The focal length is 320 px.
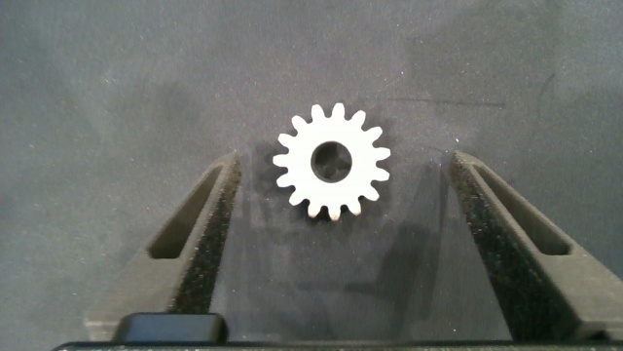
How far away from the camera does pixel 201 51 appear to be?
0.461 ft

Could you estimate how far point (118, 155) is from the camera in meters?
0.15

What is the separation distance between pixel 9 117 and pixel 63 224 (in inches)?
2.24

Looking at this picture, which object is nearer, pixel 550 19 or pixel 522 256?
pixel 522 256

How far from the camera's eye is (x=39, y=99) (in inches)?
5.82

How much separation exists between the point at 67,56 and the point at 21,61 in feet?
0.07

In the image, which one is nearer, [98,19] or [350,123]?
[350,123]

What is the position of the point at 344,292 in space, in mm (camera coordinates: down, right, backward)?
(52, 13, -141)

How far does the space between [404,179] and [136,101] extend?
126 millimetres

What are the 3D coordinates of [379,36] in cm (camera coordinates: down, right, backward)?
(-5.9, 2.7, -13.4)

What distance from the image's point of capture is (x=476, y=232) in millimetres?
105

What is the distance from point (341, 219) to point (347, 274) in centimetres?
2.5

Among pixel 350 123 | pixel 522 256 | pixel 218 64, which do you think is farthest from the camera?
pixel 218 64

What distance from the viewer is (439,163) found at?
0.14 meters

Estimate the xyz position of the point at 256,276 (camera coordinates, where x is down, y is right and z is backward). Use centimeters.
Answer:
(4.6, -2.7, -14.4)

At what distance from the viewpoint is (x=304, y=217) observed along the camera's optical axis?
0.14 metres

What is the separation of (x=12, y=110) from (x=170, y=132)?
79mm

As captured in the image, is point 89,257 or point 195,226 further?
point 89,257

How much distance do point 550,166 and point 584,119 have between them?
0.076 feet

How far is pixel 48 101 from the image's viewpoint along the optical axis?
0.15 m

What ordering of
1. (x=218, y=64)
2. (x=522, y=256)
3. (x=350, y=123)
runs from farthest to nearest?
(x=218, y=64), (x=350, y=123), (x=522, y=256)

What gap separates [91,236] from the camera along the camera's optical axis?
14.9 cm

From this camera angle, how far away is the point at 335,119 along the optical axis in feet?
0.38
